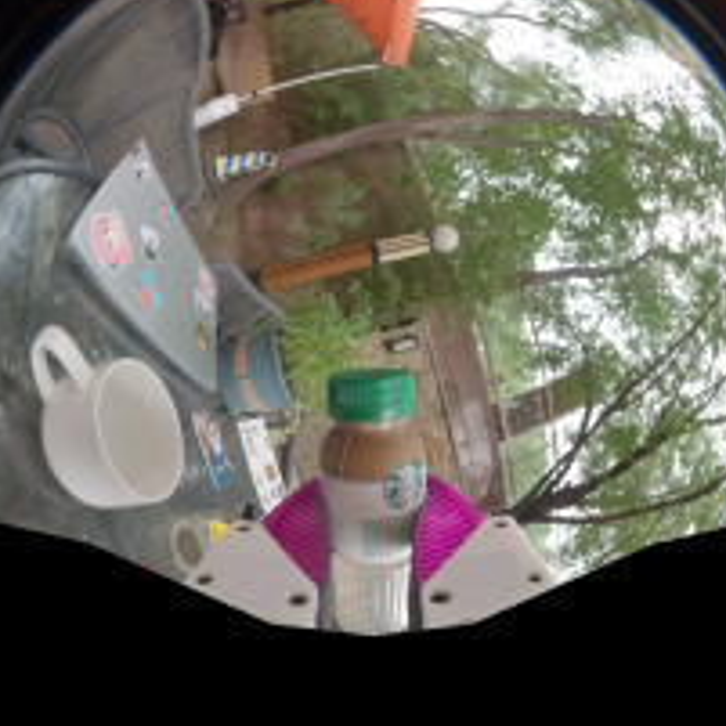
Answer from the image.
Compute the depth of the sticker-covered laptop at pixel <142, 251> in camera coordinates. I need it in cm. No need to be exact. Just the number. 30
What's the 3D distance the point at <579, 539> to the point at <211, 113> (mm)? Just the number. 6724
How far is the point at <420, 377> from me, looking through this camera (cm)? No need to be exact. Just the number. 326
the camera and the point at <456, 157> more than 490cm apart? No.
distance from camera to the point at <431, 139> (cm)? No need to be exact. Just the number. 273
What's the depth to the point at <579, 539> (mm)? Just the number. 3152
